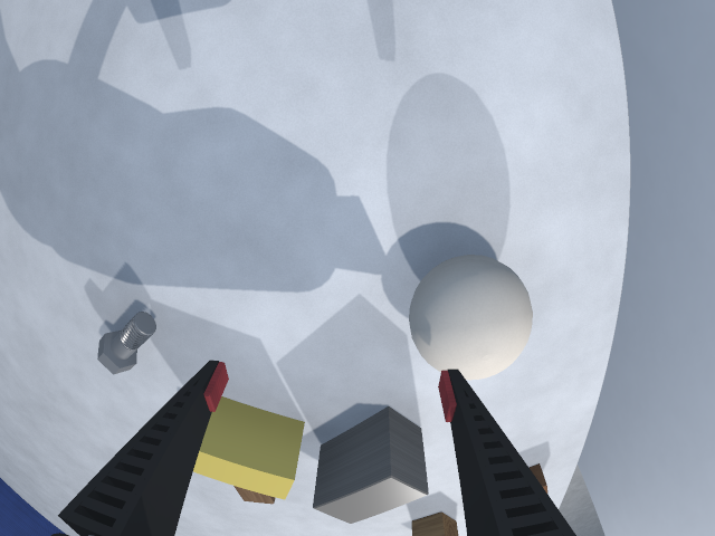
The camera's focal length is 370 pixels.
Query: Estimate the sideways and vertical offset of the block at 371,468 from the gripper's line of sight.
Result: Right 0.02 metres, down 0.10 metres.
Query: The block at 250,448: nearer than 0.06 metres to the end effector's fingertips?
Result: No.
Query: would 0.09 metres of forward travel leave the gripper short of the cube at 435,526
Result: No.
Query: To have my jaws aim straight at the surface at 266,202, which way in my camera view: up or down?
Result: Up.
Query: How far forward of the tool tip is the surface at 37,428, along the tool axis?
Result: 0.07 metres.
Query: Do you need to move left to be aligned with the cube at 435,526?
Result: No.
